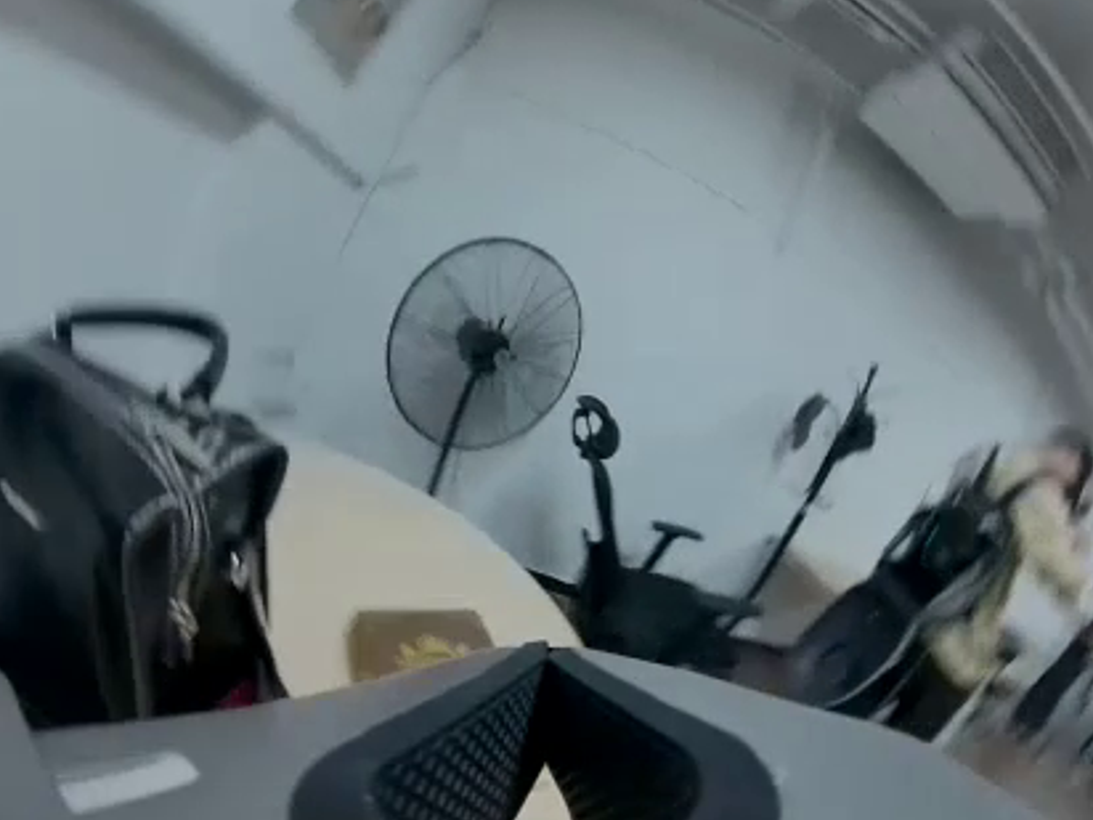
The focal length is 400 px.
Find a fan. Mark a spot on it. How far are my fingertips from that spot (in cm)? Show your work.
Where the fingertips would meet: at (527, 639), depth ≈ 10.7 cm
Fan: at (486, 333), depth ≈ 137.8 cm
Ahead = object depth - fingertip depth = 137.8 - 10.7 = 127.1 cm
Right of the fingertips ≈ -22.4 cm
Down from the fingertips ≈ -47.2 cm
Distance = sqrt(ahead^2 + right^2 + down^2) = sqrt(127.1^2 + (-22.4)^2 + (-47.2)^2) = 137.4 cm
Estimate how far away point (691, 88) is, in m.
1.414
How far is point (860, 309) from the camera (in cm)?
166.4
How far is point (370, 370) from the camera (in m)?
1.708
